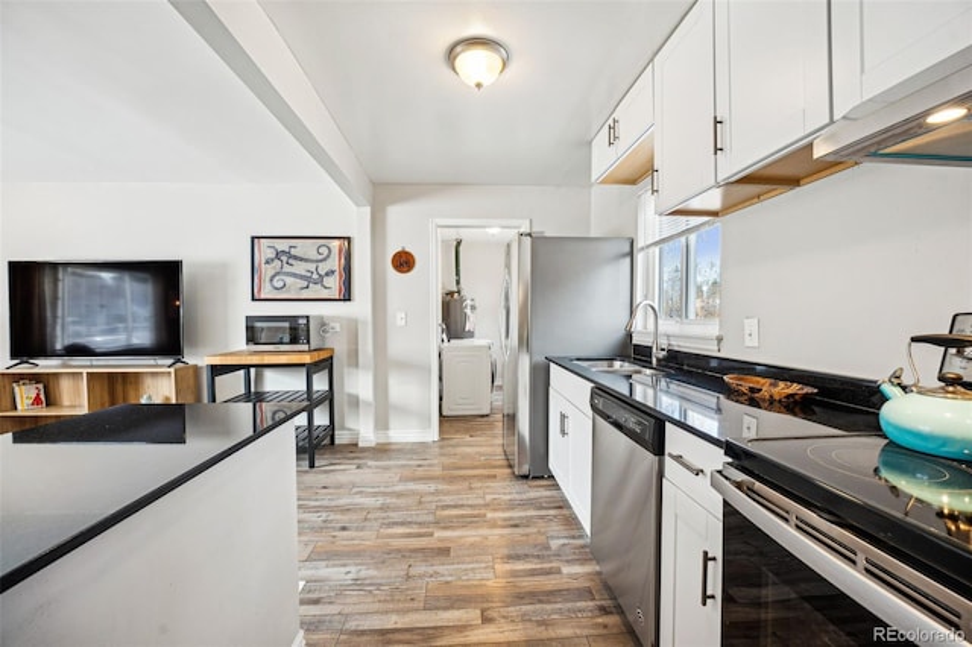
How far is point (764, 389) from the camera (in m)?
1.378
